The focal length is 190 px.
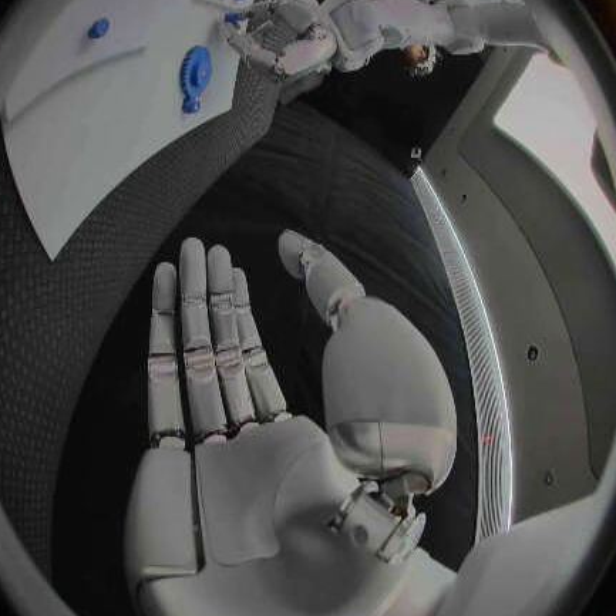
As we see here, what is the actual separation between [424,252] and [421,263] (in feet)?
0.730

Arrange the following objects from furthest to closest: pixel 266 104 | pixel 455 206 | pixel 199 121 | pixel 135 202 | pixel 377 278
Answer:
pixel 455 206, pixel 377 278, pixel 266 104, pixel 199 121, pixel 135 202

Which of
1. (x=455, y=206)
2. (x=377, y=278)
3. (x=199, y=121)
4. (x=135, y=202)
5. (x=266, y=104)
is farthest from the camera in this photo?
(x=455, y=206)

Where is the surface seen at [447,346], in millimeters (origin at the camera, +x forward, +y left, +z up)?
(1149, -998, -217)

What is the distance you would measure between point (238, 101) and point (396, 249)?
1.319 metres

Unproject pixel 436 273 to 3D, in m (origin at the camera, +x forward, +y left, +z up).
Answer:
(1.529, -1.184, 0.248)

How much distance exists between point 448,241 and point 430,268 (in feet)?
1.694

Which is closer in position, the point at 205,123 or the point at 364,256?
the point at 205,123

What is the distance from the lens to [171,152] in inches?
7.86

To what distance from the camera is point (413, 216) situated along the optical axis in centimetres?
189.2

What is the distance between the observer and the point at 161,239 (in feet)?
0.870

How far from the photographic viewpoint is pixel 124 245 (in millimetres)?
176

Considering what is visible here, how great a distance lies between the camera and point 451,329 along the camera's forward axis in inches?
50.26

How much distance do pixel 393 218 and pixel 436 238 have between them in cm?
79.0

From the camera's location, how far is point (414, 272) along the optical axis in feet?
4.393

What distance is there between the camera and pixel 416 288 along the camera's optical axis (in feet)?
4.096

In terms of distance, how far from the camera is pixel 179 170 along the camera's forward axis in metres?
0.241

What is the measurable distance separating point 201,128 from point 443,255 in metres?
2.234

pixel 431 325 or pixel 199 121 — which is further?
pixel 431 325

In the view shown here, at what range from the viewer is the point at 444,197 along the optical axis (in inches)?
73.45

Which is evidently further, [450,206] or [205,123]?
[450,206]

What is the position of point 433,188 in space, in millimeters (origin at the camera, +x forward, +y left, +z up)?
(2113, -1743, 1297)

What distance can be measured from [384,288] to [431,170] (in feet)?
7.727
